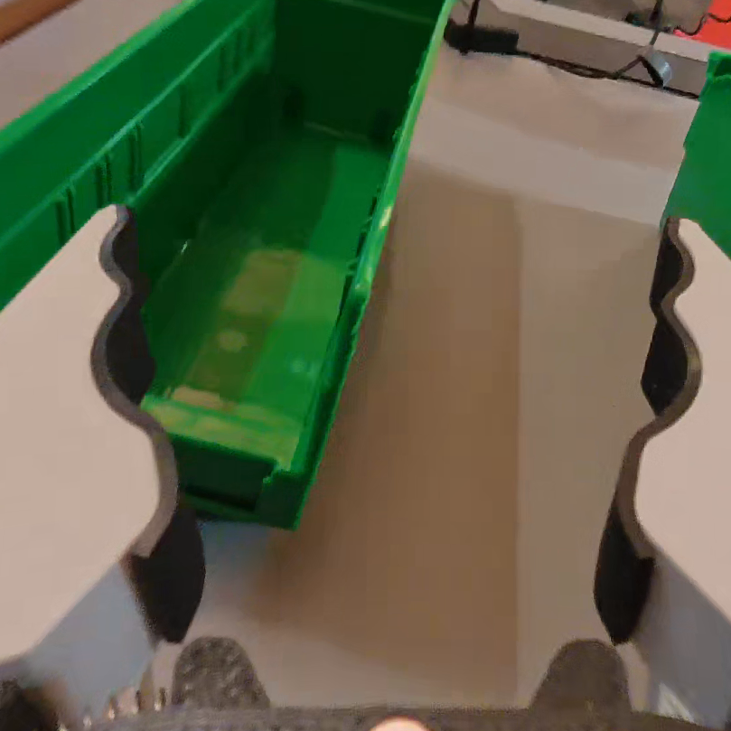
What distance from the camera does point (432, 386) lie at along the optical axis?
0.968ft

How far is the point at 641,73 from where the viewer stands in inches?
23.52

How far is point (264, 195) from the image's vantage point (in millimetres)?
366

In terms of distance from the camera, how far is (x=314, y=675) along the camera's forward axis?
21.2 cm

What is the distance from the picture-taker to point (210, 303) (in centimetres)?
30.5

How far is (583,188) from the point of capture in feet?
1.41

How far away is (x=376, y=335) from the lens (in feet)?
1.02

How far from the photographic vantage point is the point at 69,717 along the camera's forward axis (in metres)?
0.07

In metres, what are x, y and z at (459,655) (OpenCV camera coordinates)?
(0.028, 0.081, 0.222)

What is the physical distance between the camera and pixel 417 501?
255 millimetres
